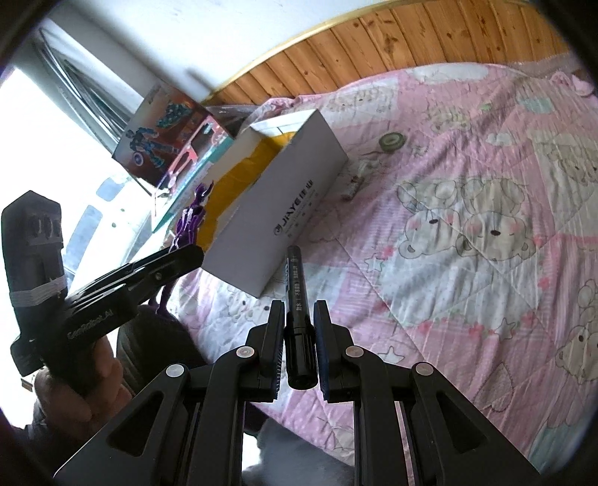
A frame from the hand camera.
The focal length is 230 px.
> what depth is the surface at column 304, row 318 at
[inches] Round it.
4 in
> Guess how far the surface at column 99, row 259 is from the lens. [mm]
3396 mm
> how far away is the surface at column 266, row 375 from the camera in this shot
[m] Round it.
0.07 m
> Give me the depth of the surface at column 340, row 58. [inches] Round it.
20 in
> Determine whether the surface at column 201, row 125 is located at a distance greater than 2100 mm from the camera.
no
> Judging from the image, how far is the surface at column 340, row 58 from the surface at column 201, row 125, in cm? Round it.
64 cm
